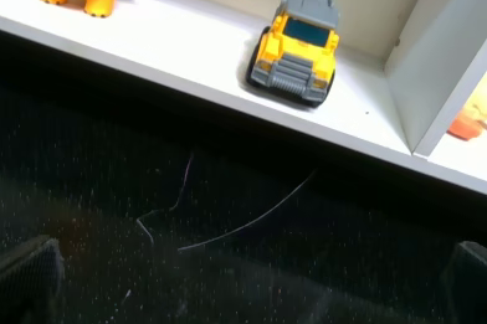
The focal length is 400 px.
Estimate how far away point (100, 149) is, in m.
0.350
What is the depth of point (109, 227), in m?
0.286
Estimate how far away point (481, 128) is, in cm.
34.7
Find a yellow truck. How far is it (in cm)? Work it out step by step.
Pixel: (292, 62)
Edge pixels: (264, 30), (333, 54)
Size in the image = √((333 − 264)² + (54 − 30)²) = 73 px
Real size ≈ 5.5 cm
Depth = focal length × real size / size in the image = 400 × 5.5 / 73 = 30.1 cm
